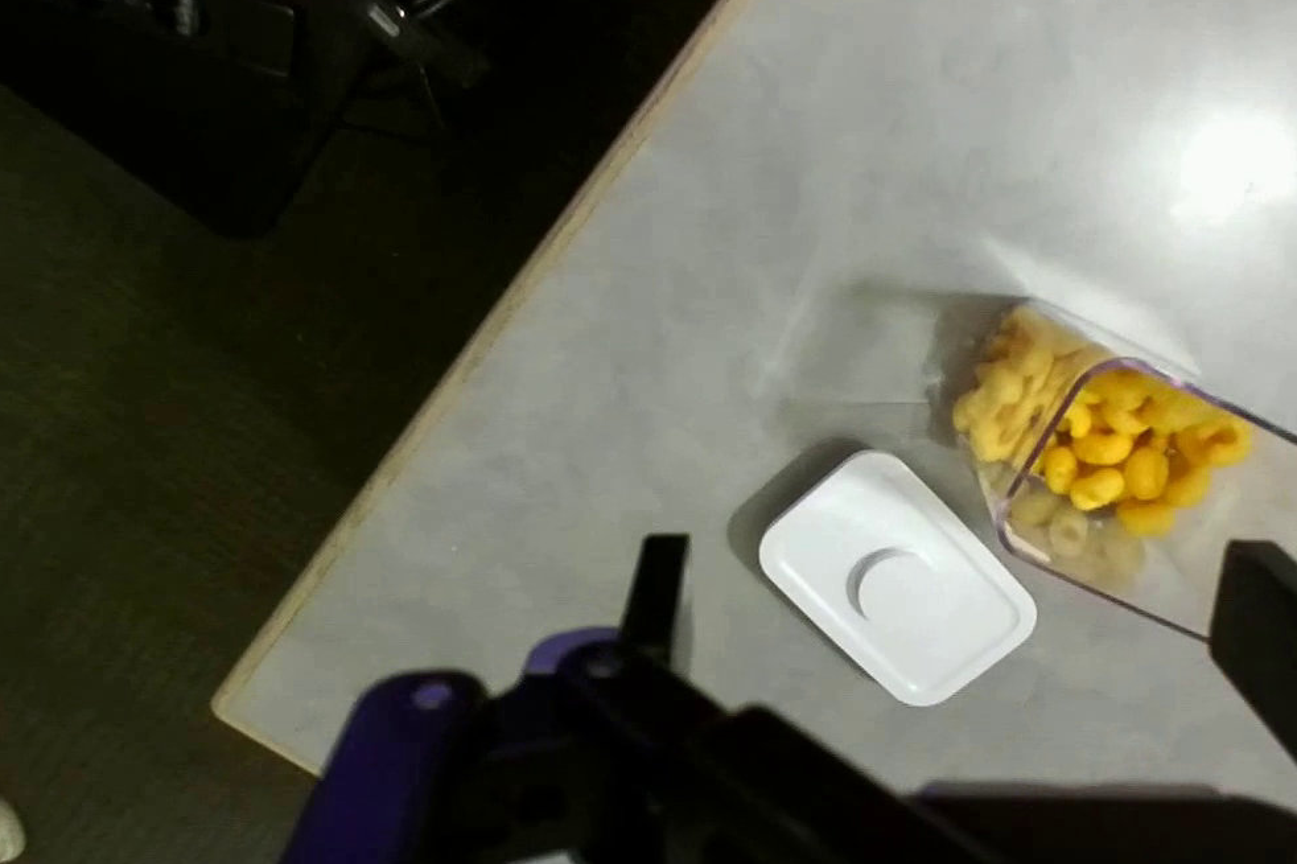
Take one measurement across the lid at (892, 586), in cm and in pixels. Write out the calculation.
True size ≈ 10.5 cm
Edges: (835, 642), (960, 522)
Size in the image = √((960 − 835)² + (642 − 522)²) = 173 px
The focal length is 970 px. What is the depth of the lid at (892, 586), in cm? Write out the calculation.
Depth = focal length × true size ÷ size in the image = 970 × 10.5 ÷ 173 = 58.9 cm
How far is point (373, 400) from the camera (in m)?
1.36
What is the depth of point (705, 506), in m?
0.59
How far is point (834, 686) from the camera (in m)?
0.64
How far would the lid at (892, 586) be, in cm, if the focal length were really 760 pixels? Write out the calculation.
Depth = focal length × true size ÷ size in the image = 760 × 10.5 ÷ 173 = 46.1 cm
